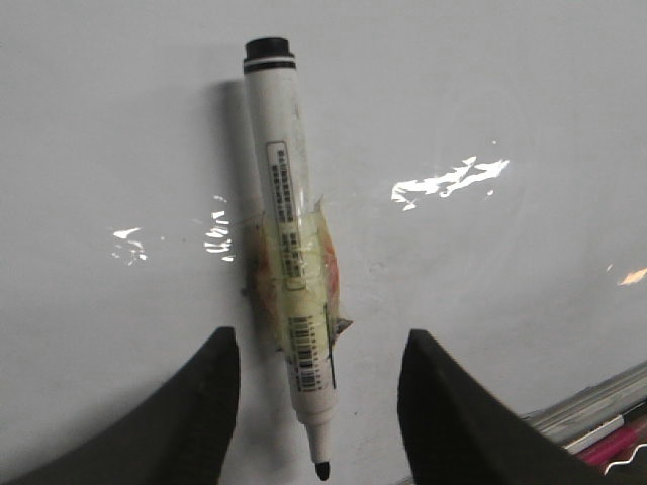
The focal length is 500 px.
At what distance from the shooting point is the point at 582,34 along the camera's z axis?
24.1cm

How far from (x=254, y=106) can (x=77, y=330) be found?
0.085 m

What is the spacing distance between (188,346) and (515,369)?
0.159 meters

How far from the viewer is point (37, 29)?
0.137 metres

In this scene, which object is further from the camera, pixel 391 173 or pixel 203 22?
pixel 391 173

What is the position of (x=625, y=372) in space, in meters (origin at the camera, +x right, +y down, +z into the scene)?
(0.168, 0.084, 0.281)

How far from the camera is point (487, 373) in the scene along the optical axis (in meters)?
0.234

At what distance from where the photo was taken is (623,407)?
273 mm

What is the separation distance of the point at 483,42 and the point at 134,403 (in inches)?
7.61

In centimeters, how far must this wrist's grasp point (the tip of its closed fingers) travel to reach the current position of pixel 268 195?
5.5

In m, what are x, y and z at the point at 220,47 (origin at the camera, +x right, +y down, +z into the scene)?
(-0.033, -0.056, 0.162)

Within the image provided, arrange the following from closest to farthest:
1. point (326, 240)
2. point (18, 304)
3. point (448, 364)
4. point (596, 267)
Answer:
1. point (448, 364)
2. point (18, 304)
3. point (326, 240)
4. point (596, 267)

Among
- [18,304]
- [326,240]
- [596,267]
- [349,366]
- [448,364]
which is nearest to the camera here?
[448,364]

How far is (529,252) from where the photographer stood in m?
0.241

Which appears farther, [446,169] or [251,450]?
[446,169]

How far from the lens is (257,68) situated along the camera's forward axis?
140mm

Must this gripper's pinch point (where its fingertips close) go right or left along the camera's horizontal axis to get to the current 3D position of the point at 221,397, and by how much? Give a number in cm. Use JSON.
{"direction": "left", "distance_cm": 1.9}

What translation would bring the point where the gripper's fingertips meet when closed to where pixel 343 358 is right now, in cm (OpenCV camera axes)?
(0.8, 2.1, 8.1)

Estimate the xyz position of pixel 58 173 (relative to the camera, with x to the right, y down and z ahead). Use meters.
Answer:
(-0.075, -0.014, 0.142)

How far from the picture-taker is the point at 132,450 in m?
0.066

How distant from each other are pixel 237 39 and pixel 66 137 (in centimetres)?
6.1

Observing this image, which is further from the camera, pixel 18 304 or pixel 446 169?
pixel 446 169

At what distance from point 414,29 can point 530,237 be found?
113 millimetres

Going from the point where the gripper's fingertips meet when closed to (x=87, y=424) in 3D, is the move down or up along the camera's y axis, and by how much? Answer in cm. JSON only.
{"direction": "down", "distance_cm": 3.0}

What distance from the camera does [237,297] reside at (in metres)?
0.173

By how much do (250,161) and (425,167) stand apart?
0.250ft

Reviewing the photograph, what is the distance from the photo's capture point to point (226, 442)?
10.3 cm
